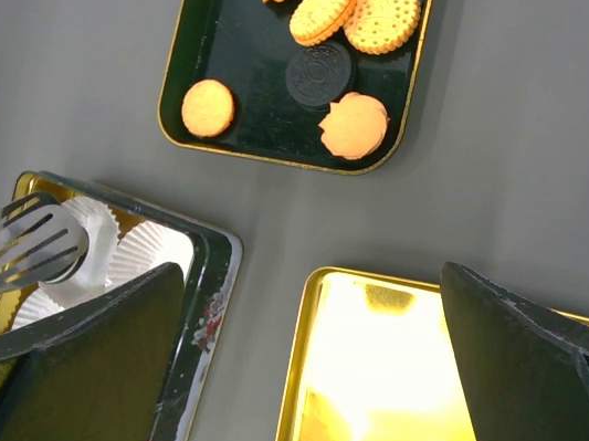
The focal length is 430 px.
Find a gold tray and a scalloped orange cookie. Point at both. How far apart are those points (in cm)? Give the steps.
Gold tray: pixel (374, 403), depth ≈ 26.2 cm
Scalloped orange cookie: pixel (384, 21), depth ≈ 26.6 cm
Offset across the image ≈ 23.4 cm
Depth offset = 26.6 - 26.2 = 0.4 cm
Total distance = √(offset across the image² + depth offset²) = √(23.4² + 0.4²) = 23.4 cm
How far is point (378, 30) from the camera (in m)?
0.267
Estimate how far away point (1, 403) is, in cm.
6.3
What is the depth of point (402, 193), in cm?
26.8
